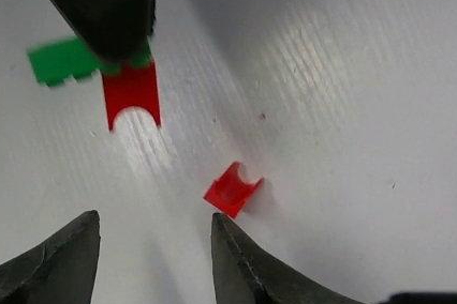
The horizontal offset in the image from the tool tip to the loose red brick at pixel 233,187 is 0.04 m to the right.
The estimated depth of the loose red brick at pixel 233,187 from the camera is 0.20 m.
